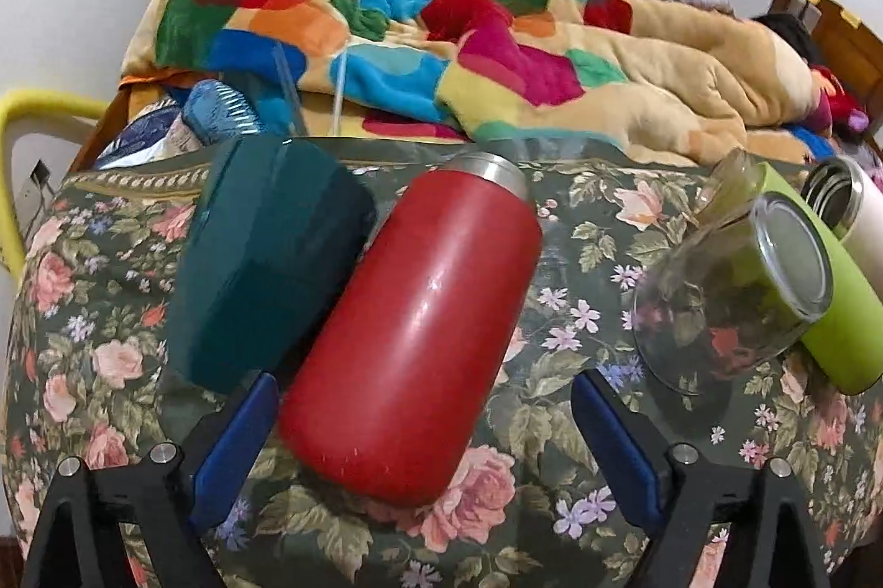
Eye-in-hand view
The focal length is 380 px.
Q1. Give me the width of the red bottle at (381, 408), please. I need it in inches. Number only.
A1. 2.2

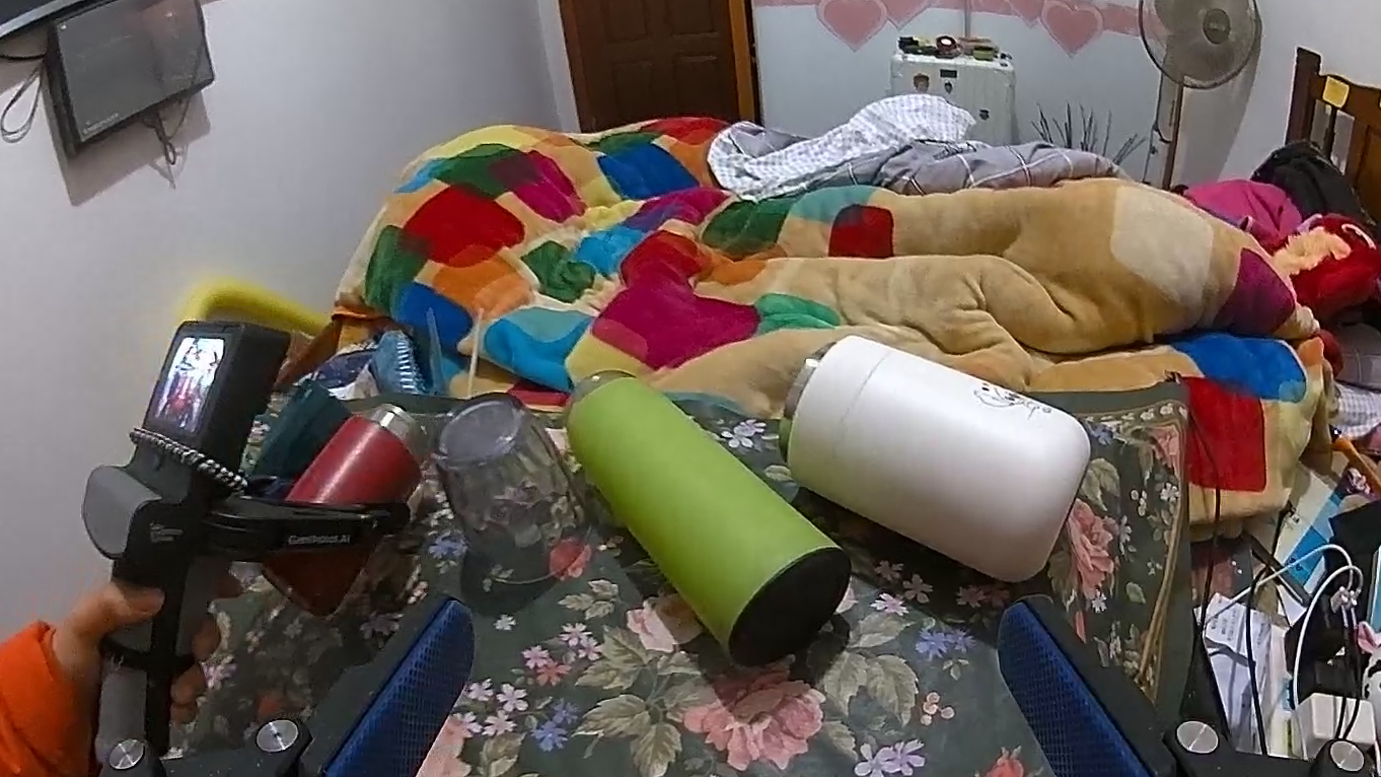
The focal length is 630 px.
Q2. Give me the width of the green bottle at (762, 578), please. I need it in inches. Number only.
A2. 2.4

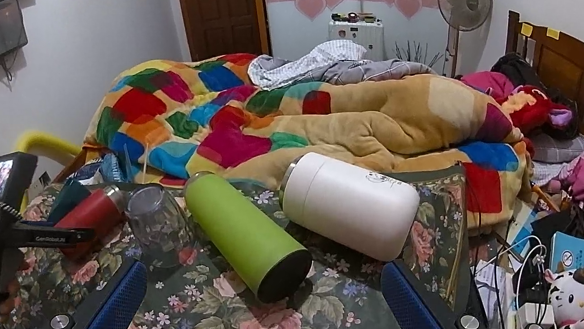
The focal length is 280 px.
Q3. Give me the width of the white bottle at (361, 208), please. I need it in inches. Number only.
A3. 3.1

